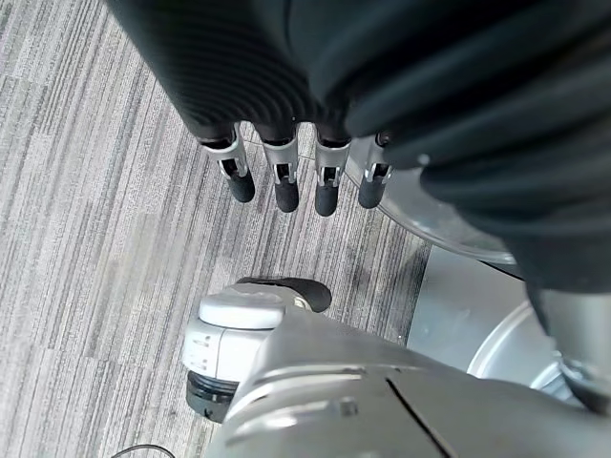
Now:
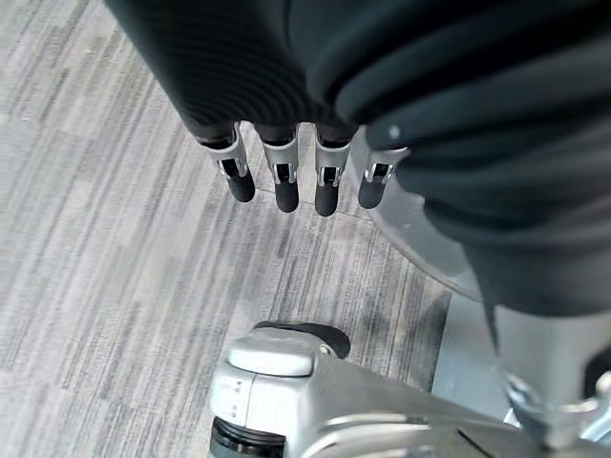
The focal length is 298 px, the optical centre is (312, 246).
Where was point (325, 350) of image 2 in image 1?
[299, 303]
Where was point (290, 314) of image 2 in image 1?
[272, 269]
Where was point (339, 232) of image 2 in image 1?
hidden
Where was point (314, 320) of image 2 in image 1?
[296, 274]
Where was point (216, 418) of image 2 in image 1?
[190, 371]
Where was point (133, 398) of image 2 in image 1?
[120, 354]
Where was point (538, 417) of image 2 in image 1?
moved
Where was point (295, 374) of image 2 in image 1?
[265, 327]
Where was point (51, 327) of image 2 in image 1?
[27, 289]
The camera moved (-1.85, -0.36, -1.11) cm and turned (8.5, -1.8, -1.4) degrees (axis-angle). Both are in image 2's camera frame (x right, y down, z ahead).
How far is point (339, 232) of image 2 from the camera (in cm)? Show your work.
Same point in image 1: hidden, so can't triangulate
Depth by eye ≈ 58.2 cm
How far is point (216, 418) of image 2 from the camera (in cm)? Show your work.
Same point in image 1: (190, 371)
Lens distortion: small
With the camera's turn undone = (190, 371) rotated by (-8.5, 1.8, 1.4) degrees = (188, 422)
Disparity in x = 188 − 216 = -28 px
Pixels from centre = 188 − 312 = -124 px
Depth = (focal length × move right − pixels from centre × move ahead) / disparity = (298 × (-1.85) − (-124) × (-1.11)) / (-28) = (-551.3 − 137.64) / (-28) = -688.94 / (-28) = 24.6 cm
